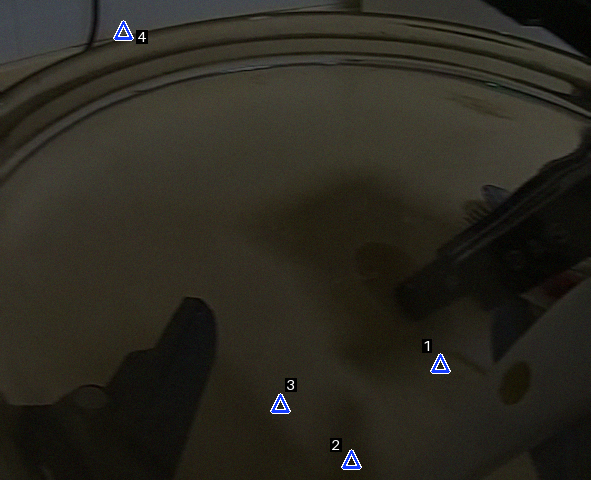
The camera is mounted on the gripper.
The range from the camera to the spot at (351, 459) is 16.9 cm.
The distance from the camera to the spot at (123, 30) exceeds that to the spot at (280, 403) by 26.0 cm.
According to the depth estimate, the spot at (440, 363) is 19.7 cm from the camera.
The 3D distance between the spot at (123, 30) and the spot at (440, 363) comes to 43.1 cm.
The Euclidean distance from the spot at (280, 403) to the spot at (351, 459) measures 3.5 cm.
